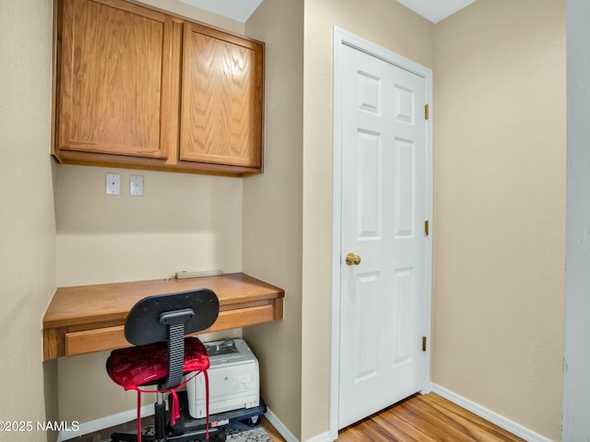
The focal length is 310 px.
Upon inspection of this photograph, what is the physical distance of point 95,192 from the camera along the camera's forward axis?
5.90 ft

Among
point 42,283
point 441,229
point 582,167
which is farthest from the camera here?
point 441,229

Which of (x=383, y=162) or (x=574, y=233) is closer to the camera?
(x=574, y=233)

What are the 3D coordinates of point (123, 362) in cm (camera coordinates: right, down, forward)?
(-78, 64, 141)

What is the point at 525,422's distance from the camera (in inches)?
67.4

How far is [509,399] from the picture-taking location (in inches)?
70.1

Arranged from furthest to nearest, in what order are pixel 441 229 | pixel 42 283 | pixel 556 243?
1. pixel 441 229
2. pixel 556 243
3. pixel 42 283

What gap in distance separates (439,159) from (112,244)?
220 centimetres

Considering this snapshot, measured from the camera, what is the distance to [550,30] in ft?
5.30

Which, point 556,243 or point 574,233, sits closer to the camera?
point 574,233

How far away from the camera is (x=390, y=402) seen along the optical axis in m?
1.99

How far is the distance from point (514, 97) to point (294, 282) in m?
1.64

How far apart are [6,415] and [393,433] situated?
179cm

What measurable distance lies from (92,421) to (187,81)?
6.56 feet

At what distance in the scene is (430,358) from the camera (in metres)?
2.20

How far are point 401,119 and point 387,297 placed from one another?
3.80ft

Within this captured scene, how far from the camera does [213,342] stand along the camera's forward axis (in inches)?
82.0

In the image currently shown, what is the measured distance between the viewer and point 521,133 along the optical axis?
174 cm

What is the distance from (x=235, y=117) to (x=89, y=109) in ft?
2.46

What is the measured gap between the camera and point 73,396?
1726 mm

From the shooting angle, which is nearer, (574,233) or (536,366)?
(574,233)

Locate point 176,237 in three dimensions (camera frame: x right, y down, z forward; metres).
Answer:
(-0.78, 0.10, 2.04)

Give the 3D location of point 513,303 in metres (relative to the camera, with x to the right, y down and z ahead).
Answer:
(1.25, 0.48, 1.78)
